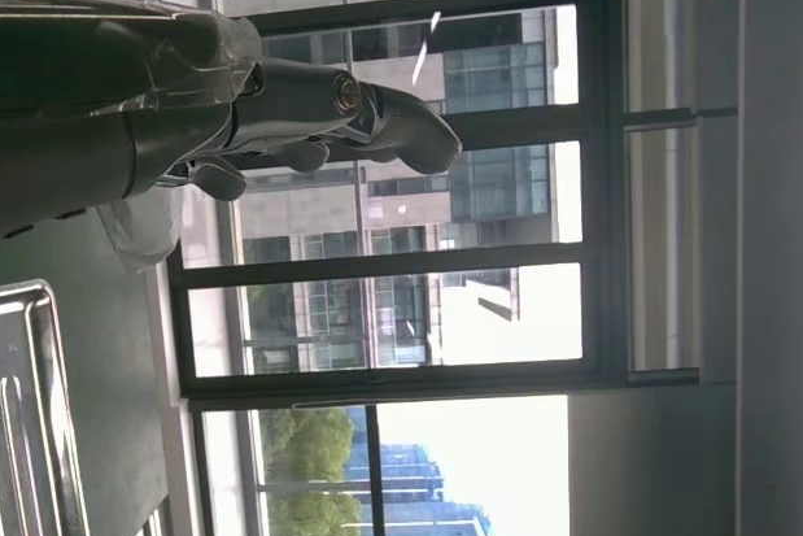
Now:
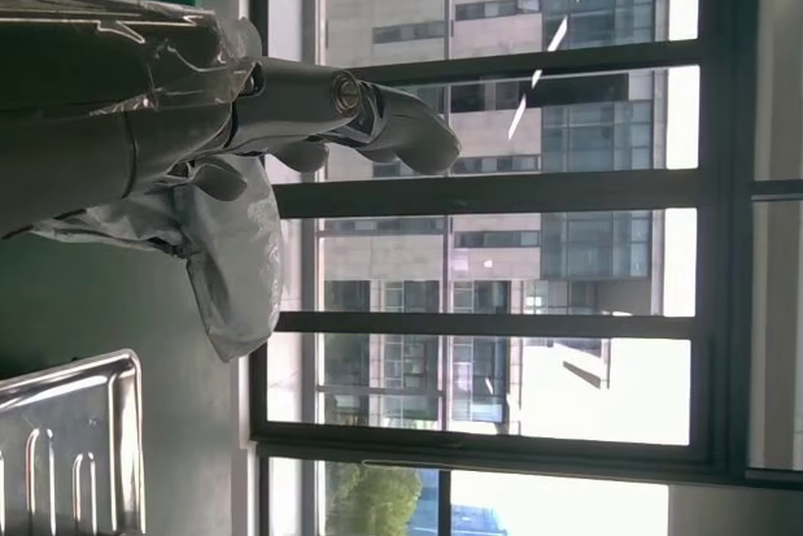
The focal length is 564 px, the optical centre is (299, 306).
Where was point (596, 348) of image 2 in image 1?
[505, 283]
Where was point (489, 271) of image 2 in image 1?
[403, 218]
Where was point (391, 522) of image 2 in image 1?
[328, 468]
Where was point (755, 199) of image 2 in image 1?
[627, 129]
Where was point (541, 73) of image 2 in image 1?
[440, 15]
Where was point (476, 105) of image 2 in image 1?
[379, 52]
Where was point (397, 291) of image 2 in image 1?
[317, 244]
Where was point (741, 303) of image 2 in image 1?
[621, 226]
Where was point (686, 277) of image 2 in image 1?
[574, 206]
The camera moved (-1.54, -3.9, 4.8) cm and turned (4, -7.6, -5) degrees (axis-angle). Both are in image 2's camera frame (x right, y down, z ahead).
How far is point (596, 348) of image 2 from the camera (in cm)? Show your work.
Same point in image 1: (505, 283)
Lens distortion: small
Corrected for the turn = (505, 283) rotated by (-4, 7.6, 5) degrees = (594, 345)
Shift in y = 345 - 348 = -3 px, too small to triangulate
Estimated depth ≈ 267.0 cm
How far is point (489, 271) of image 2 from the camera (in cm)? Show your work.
Same point in image 1: (403, 218)
Lens distortion: small
Corrected for the turn = (403, 218) rotated by (-4, 7.6, 5) degrees = (487, 269)
Shift in x = 487 - 489 = -2 px, too small to triangulate
Estimated depth ≈ 281.7 cm
